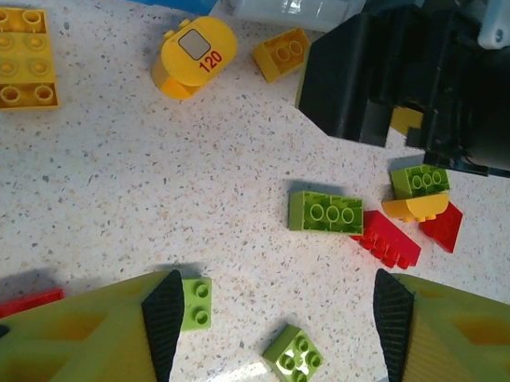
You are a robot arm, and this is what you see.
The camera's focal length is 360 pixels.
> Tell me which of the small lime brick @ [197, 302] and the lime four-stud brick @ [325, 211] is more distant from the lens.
the lime four-stud brick
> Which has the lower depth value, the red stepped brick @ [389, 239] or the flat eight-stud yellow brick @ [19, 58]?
the flat eight-stud yellow brick
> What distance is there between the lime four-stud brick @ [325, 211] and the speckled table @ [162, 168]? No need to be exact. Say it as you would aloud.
thirteen centimetres
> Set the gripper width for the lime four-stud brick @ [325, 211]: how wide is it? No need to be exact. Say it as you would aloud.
three centimetres
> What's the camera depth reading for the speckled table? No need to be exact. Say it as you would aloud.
twenty-six centimetres
